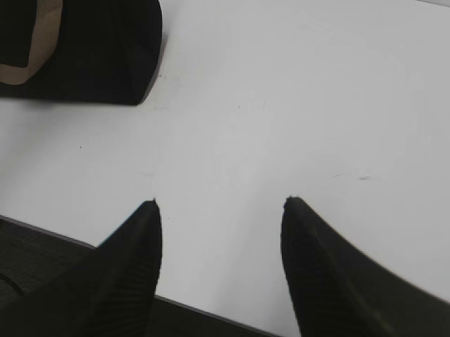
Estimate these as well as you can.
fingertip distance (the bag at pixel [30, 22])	35.8 cm
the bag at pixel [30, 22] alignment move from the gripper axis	left by 19.6 cm and up by 5.0 cm
